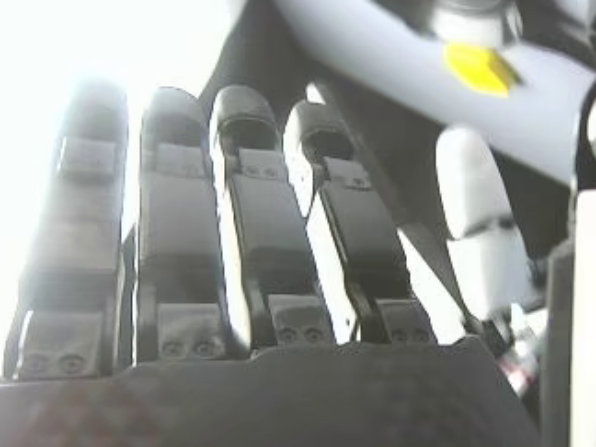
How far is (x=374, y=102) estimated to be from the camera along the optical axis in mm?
861

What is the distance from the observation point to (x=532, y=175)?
746 millimetres

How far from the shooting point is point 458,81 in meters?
0.60

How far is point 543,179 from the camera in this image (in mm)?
732

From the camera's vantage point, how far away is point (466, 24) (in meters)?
0.42
